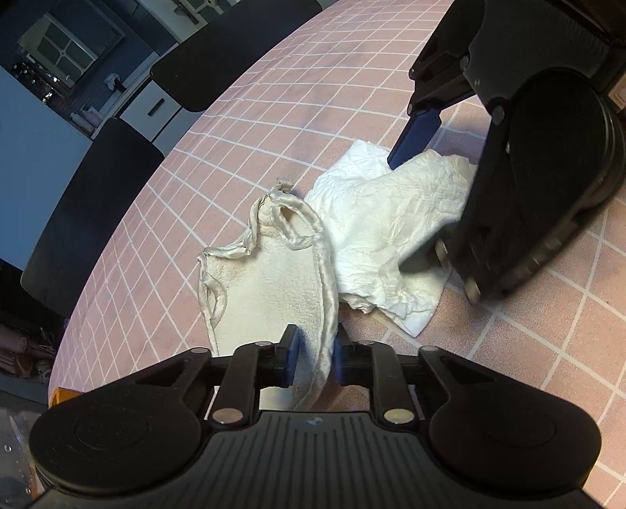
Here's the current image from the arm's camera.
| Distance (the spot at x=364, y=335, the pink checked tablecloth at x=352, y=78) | 10 in |
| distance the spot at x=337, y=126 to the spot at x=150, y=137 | 64 in |
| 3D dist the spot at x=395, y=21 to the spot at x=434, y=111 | 12 in |
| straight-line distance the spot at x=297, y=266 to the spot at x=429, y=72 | 5 in |
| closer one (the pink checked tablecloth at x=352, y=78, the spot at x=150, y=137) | The pink checked tablecloth at x=352, y=78 |
